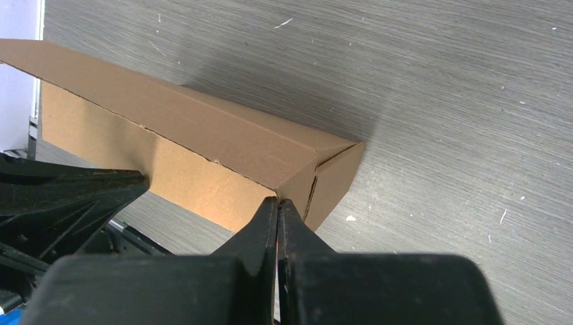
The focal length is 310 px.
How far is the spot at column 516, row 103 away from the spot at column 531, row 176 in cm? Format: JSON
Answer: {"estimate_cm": 7.1}
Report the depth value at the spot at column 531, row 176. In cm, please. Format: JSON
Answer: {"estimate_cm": 29.4}
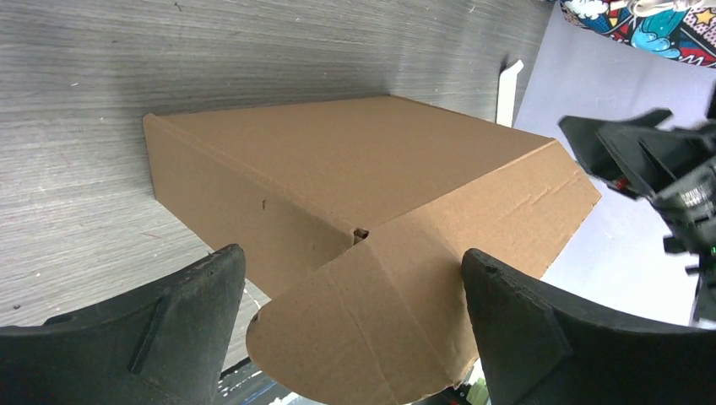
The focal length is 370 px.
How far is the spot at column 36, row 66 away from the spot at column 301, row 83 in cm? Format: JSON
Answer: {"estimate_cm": 17.6}
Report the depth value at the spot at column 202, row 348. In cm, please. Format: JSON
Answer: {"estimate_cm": 10.5}
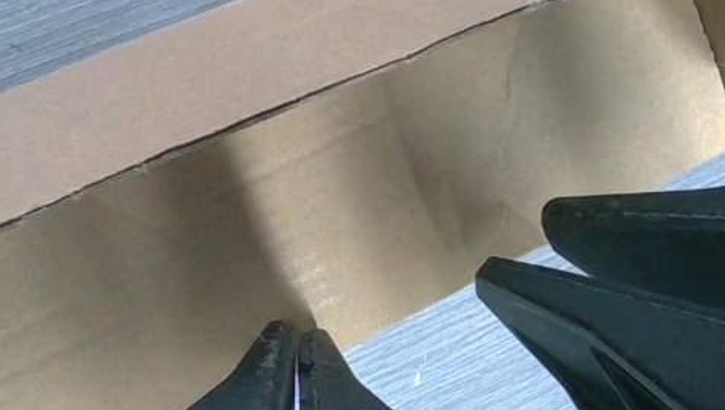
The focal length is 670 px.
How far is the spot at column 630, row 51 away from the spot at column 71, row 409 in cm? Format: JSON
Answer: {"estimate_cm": 15.4}
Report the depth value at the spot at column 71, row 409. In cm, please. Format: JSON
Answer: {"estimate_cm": 13.4}
